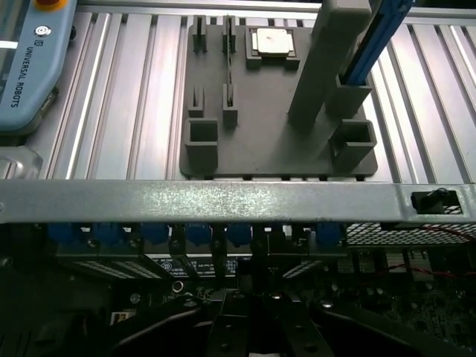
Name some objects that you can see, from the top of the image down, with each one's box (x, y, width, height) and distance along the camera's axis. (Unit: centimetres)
blue tool: [342, 0, 72, 86], 23.5 cm
blue tool: [0, 0, 77, 135], 32.9 cm
square CPU chip: [256, 28, 36, 28], 35.7 cm
blue plastic clip: [315, 222, 29, 26], 13.9 cm
blue plastic clip: [140, 223, 29, 22], 13.3 cm
blue plastic clip: [185, 223, 27, 23], 13.5 cm
blue plastic clip: [226, 223, 26, 24], 13.7 cm
blue plastic clip: [92, 223, 34, 22], 13.3 cm
blue plastic clip: [47, 223, 36, 21], 13.0 cm

